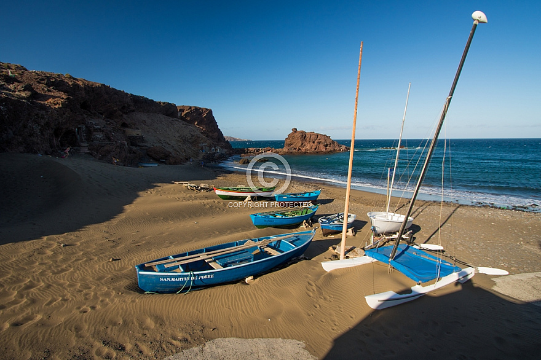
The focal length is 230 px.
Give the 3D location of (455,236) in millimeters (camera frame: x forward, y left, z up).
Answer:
(12641, -10266, -3150)

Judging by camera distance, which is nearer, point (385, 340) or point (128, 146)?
point (385, 340)

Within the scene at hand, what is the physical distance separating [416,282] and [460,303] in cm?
122

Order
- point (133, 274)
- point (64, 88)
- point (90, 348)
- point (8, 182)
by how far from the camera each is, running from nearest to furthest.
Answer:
point (90, 348), point (133, 274), point (8, 182), point (64, 88)

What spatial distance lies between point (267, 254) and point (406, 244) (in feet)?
20.0

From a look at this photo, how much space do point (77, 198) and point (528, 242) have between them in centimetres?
2636

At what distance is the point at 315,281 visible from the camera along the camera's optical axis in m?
7.93

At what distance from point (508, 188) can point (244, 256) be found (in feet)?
105

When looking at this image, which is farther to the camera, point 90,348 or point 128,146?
point 128,146

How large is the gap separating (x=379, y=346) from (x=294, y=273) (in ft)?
11.7

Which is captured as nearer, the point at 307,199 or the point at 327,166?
the point at 307,199

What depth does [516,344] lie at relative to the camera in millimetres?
5359

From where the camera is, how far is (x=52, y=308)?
231 inches

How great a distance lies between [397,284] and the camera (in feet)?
25.4

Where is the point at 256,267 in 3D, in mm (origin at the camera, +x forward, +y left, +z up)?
(7914, 501, -3038)

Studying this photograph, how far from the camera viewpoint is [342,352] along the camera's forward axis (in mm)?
5176

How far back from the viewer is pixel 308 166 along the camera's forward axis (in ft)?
172

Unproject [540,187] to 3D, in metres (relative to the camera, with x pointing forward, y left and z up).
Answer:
(25.03, -29.57, -0.84)

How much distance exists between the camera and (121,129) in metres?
36.6

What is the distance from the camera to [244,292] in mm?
7238

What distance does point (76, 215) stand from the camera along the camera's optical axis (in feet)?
42.4

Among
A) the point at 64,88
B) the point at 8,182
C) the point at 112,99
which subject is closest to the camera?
the point at 8,182

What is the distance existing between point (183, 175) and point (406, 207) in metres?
26.2
